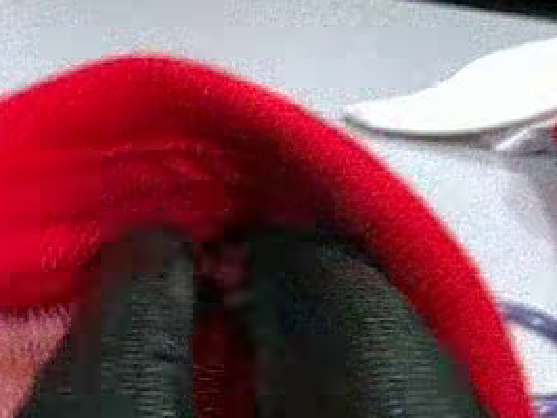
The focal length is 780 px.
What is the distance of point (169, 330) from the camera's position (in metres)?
0.07

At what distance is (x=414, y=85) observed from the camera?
49.3cm

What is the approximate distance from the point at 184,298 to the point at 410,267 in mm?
24

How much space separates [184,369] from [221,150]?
0.124 ft

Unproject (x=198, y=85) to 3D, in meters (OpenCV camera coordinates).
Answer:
(-0.010, -0.015, 0.095)

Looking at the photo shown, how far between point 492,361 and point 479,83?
0.40 meters

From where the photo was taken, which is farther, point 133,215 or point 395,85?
point 395,85

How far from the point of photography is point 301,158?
92 mm

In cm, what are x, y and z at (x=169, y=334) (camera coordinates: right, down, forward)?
(-1.0, 1.1, 7.0)

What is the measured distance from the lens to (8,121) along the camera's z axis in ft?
0.31

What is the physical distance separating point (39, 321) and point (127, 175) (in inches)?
0.85

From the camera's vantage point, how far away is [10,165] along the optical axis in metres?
0.10

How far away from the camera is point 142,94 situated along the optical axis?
0.10 m

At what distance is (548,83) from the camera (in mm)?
449

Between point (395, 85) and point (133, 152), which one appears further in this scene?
point (395, 85)

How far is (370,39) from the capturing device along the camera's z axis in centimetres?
56.7

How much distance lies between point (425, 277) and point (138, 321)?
0.103 ft

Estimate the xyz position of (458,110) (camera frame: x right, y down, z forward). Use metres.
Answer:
(0.095, -0.053, 0.431)

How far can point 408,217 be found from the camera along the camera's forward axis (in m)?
0.09

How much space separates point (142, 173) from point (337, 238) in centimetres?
2.7
